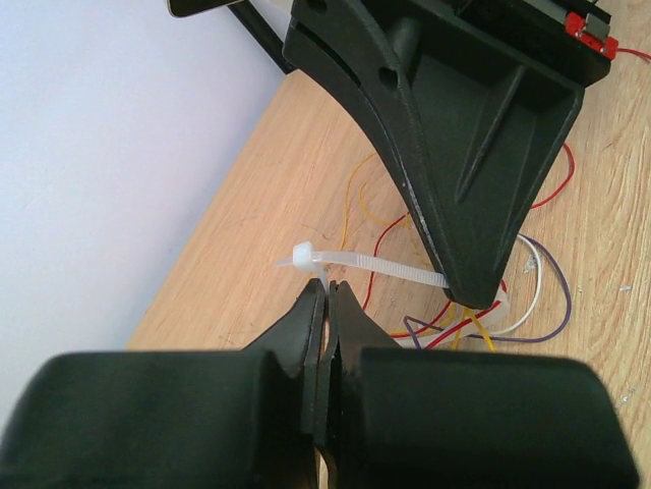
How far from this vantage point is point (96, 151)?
0.595 m

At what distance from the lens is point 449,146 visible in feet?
0.443

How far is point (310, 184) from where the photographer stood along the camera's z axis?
0.495 metres

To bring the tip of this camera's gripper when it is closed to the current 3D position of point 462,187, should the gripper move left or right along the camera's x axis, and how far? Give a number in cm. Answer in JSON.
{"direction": "right", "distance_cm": 5.2}

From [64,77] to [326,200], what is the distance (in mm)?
437

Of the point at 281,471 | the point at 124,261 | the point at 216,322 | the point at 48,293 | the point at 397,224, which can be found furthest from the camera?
the point at 124,261

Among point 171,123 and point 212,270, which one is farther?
point 171,123

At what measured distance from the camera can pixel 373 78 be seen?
131 mm

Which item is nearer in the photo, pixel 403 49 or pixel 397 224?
pixel 403 49

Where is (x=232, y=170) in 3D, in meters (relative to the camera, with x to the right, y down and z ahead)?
(-0.162, -0.131, 0.693)

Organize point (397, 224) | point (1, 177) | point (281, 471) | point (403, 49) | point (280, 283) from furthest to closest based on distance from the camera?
point (1, 177) → point (280, 283) → point (397, 224) → point (403, 49) → point (281, 471)

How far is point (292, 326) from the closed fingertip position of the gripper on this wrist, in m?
0.053

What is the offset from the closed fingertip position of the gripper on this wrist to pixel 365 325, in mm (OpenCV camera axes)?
(16, 1, -52)

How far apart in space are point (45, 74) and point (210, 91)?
26.3cm

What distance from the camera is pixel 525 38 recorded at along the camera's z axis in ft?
0.408

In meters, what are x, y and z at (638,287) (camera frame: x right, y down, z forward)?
(0.167, 0.022, 0.210)

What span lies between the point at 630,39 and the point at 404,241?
0.761 ft

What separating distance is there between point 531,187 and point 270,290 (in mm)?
327

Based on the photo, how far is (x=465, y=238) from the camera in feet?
0.437

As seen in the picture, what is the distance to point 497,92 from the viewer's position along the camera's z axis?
0.443 ft

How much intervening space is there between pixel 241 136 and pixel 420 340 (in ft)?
2.059

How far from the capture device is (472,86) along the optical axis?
0.457 ft

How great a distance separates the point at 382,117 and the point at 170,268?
2.007 ft

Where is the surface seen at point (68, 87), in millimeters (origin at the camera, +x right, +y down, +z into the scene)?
(-373, -230, 571)

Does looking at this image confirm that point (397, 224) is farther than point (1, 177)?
No

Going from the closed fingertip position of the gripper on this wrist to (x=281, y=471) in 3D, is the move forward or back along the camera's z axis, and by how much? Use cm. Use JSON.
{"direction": "back", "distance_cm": 10.3}

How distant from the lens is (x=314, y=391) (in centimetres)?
6.1
